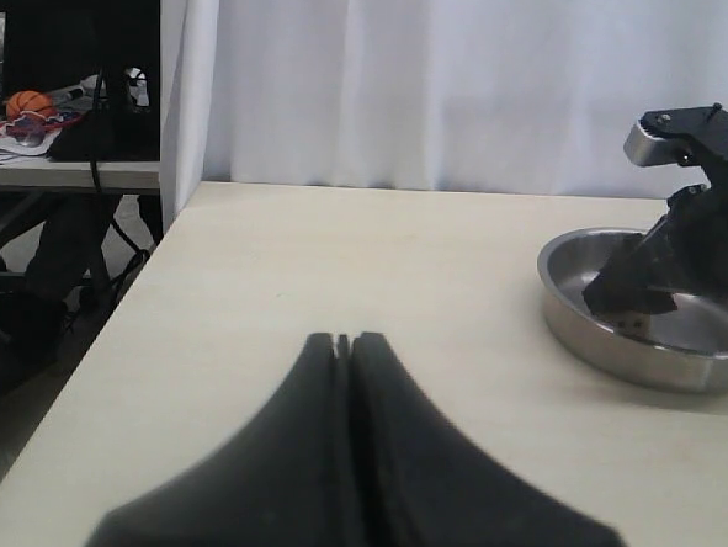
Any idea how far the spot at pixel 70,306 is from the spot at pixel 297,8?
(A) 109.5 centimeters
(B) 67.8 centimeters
A
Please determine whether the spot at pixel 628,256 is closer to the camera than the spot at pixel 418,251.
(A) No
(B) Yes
B
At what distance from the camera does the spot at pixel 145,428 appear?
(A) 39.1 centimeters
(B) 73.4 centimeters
A
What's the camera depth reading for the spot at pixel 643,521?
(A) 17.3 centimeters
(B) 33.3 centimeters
B
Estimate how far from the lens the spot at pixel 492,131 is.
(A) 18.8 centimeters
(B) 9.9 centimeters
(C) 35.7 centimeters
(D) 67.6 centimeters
D
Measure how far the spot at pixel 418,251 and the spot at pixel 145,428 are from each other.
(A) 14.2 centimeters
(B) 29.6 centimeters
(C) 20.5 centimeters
B
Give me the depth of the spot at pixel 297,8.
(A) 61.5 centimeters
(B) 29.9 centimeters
A
